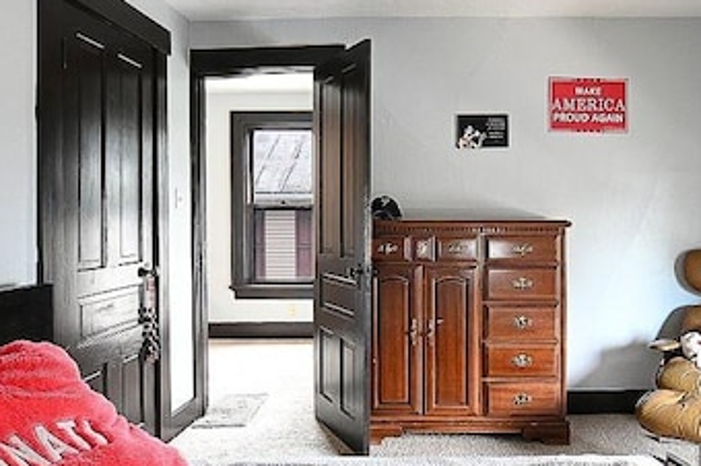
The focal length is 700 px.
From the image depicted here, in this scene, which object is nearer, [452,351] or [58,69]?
[58,69]

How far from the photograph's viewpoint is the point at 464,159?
420 centimetres

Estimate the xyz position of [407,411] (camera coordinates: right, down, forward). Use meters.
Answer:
(0.31, 0.95, 3.78)

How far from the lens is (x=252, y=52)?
4.31 metres

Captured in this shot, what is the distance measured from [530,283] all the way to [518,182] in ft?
2.46

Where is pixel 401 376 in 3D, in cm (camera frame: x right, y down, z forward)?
(28, 77, 378)

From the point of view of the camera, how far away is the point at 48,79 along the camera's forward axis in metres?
2.81

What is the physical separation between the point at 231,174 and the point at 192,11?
300cm

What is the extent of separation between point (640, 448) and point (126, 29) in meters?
3.24

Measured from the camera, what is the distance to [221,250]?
7.14 metres

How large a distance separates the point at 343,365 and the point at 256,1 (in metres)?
2.05

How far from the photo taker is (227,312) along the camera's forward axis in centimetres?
709

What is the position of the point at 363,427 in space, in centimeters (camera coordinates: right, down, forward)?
(8, 95, 349)

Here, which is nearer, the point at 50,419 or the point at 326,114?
the point at 50,419

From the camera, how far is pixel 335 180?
12.6 ft

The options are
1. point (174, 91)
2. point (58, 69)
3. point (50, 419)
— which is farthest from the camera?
point (174, 91)

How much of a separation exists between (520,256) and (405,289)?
0.64 metres

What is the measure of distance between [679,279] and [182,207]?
2984 mm

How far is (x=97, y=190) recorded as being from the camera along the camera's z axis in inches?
125

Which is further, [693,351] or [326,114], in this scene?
[326,114]

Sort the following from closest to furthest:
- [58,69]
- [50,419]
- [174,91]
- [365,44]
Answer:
[50,419] → [58,69] → [365,44] → [174,91]

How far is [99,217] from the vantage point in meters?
3.20

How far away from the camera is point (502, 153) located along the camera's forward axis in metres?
4.16
